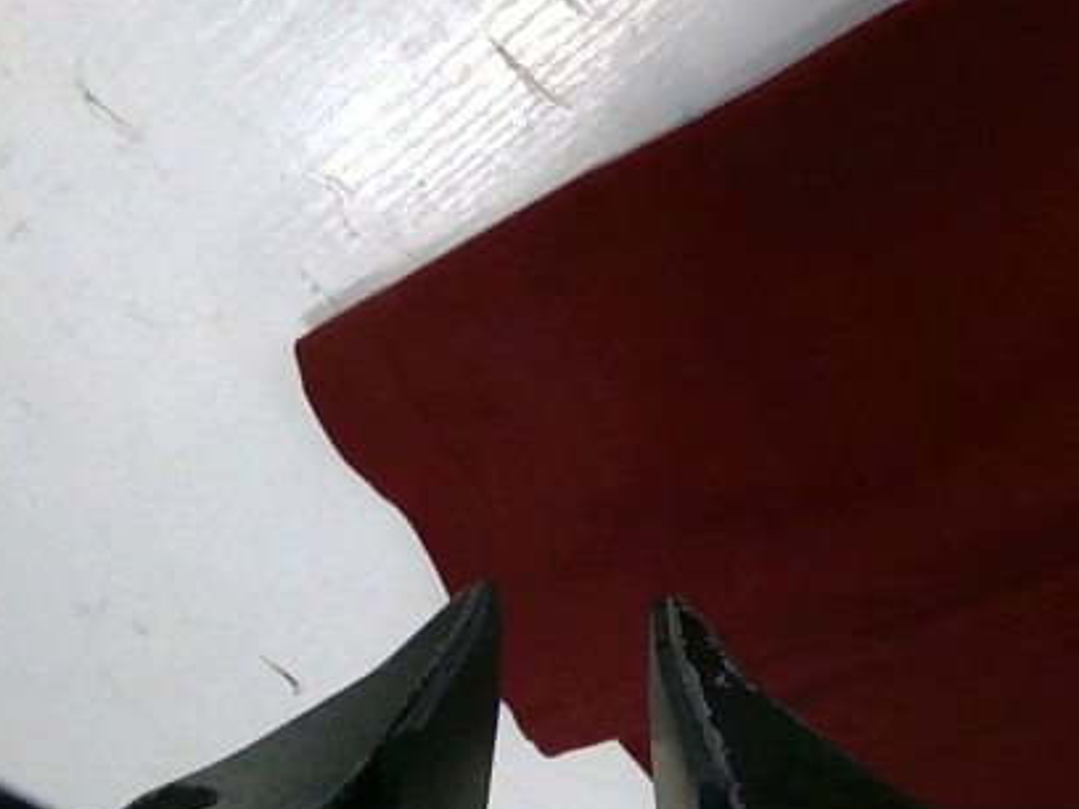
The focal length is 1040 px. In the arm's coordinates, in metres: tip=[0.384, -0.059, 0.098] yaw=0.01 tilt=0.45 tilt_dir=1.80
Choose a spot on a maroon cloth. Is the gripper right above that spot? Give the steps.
Maroon cloth: at (1008, 360)
Spot straight below the gripper: (632, 412)
Error right in the image ≈ 0.077 m
Error up in the image ≈ 0.014 m
Image right, in the arm's axes = (cos(yaw), sin(yaw)) = (cos(0.01), sin(0.01)) = (1.000, 0.010)
Image up, in the arm's axes = (-sin(yaw), cos(yaw)) = (-0.010, 1.000)
Move = error right × image right + error up × image up = 0.077 × (1.000, 0.010) + 0.014 × (-0.010, 1.000) = (0.077, 0.015) m
Target = tip + move = (0.384, -0.059) + (0.077, 0.015) = (0.461, -0.044) m
Length of the move = √(0.077² + 0.015²) = 0.078 m
Lined up (within 0.02 m)? 0.078 ≥ 0.02, so no
